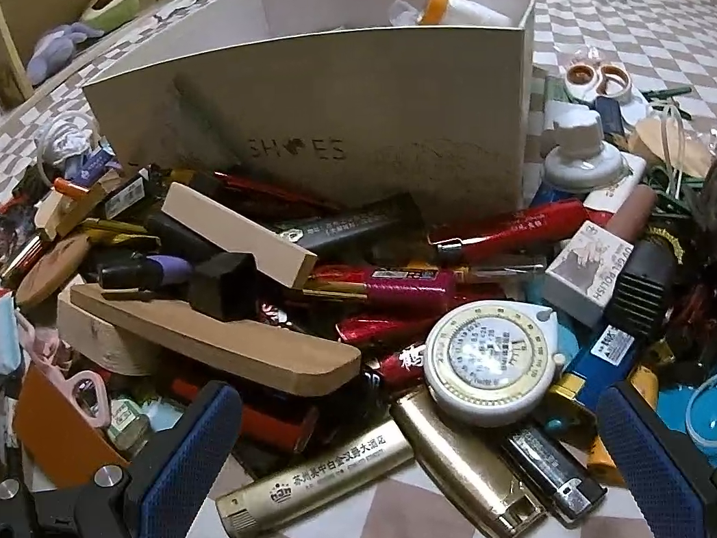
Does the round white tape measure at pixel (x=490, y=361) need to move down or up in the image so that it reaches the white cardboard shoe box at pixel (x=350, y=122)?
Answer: up
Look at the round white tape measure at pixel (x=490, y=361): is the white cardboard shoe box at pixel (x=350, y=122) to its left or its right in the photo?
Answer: left
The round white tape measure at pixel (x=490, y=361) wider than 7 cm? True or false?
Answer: False
